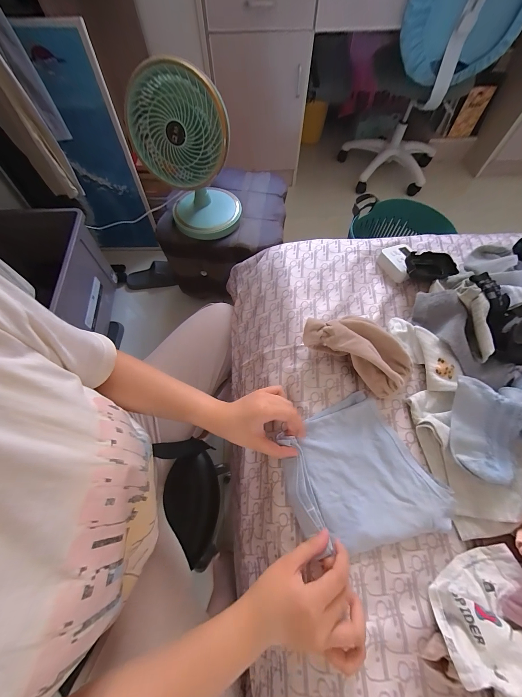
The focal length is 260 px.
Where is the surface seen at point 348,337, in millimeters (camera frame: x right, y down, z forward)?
(130, -17, 384)

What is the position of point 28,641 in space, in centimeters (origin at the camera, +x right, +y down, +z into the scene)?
(-15.9, 20.0, 17.6)

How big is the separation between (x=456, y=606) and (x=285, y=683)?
0.215 meters

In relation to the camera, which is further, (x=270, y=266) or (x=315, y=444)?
(x=270, y=266)

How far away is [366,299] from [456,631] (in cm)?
45.3

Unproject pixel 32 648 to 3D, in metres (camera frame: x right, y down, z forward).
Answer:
(-0.157, 0.206, 0.177)

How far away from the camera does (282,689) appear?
29.9 cm

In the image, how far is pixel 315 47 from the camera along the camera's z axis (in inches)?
38.43

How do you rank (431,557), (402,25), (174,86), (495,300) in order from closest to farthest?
(431,557) < (495,300) < (174,86) < (402,25)

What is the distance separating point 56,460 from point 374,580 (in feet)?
1.242

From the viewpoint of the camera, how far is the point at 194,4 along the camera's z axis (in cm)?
66.1

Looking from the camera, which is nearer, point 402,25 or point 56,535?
point 56,535

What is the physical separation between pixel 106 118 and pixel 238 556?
48.04 inches

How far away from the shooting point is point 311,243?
56.0 cm

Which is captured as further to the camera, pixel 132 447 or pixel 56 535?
pixel 132 447

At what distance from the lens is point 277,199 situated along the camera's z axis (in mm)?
888

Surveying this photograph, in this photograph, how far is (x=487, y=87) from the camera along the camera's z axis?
1265mm

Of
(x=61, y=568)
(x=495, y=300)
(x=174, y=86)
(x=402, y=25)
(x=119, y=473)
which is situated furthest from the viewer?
(x=402, y=25)

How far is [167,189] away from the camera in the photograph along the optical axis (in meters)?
1.097

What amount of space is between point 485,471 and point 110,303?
1281mm

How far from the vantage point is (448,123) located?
1360mm

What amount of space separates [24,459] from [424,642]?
44.6 cm

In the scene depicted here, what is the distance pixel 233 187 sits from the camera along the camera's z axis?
2.963 feet
